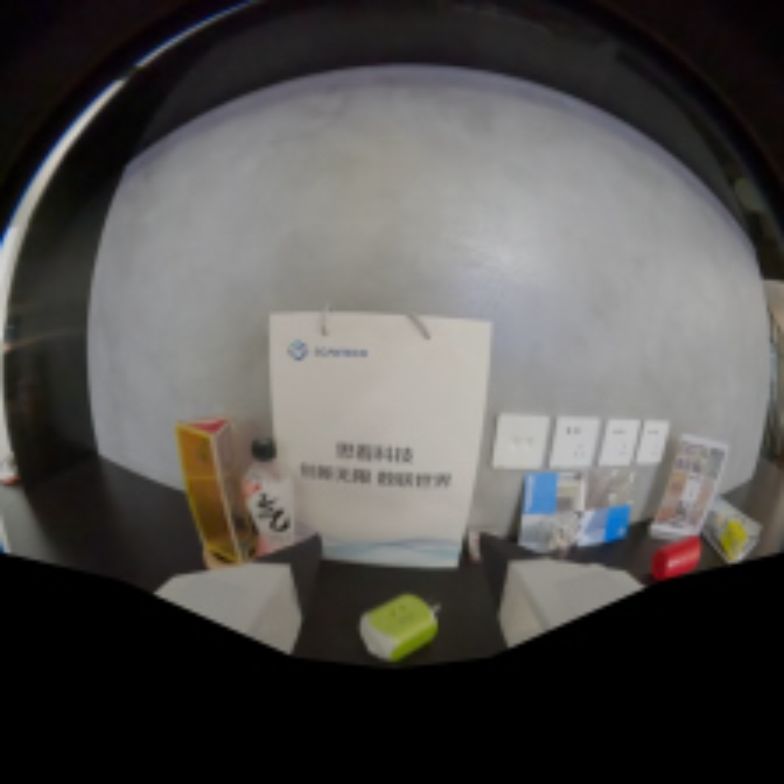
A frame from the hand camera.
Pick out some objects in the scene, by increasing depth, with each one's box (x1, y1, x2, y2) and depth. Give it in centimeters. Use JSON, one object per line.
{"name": "green and white charger", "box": [360, 595, 438, 662], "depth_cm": 24.9}
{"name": "yellow box", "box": [175, 420, 256, 564], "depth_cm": 30.6}
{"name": "clear plastic bottle", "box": [242, 438, 298, 556], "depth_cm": 31.4}
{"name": "white paper bag", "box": [270, 312, 490, 567], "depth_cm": 35.1}
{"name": "blue and white packet", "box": [578, 504, 630, 546], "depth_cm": 41.9}
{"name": "white wall socket", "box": [598, 420, 640, 466], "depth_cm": 42.0}
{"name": "white wall socket", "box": [550, 416, 598, 469], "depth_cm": 43.1}
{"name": "white wall socket", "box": [494, 413, 550, 469], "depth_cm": 43.8}
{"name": "blue and white packet", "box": [518, 472, 584, 553], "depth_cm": 43.8}

